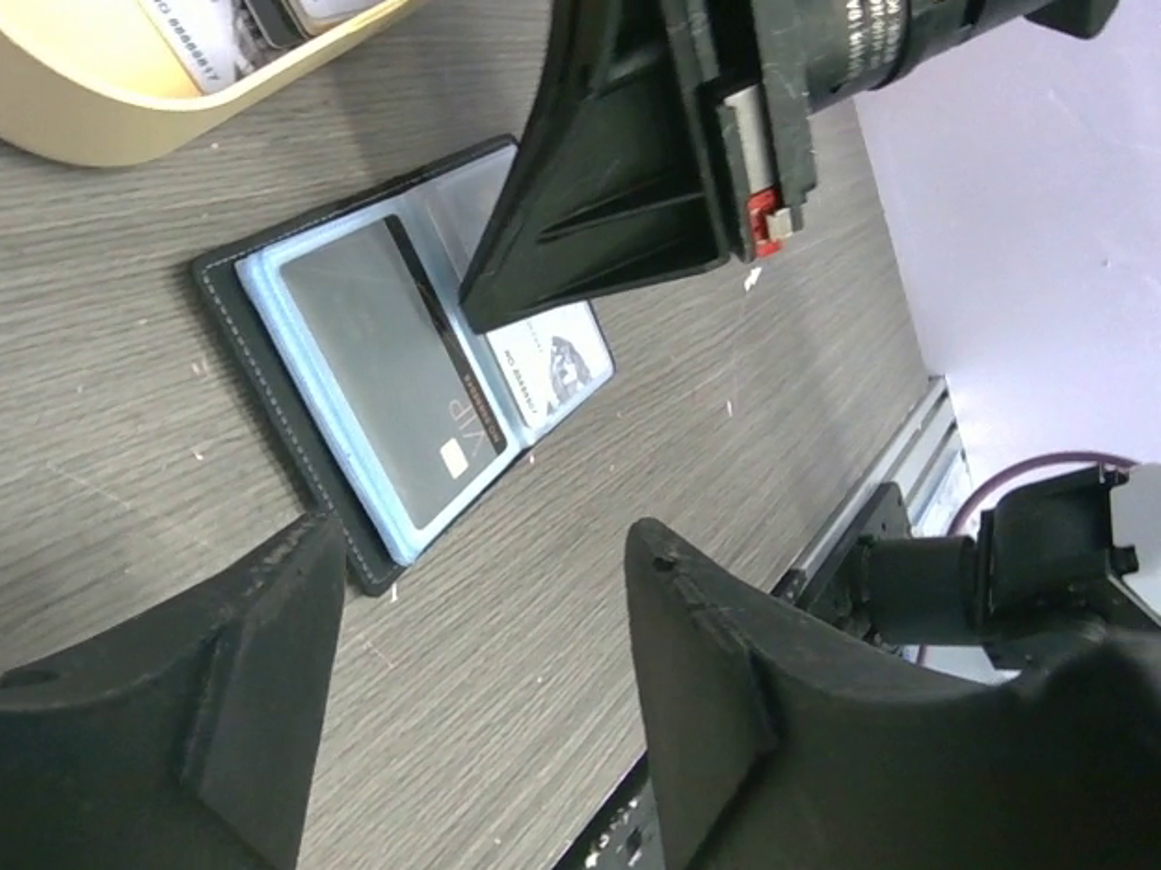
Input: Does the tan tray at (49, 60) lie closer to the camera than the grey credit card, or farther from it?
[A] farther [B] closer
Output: B
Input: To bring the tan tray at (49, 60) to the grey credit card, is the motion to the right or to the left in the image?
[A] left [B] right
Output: B
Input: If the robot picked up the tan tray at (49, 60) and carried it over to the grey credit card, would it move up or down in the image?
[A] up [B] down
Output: B
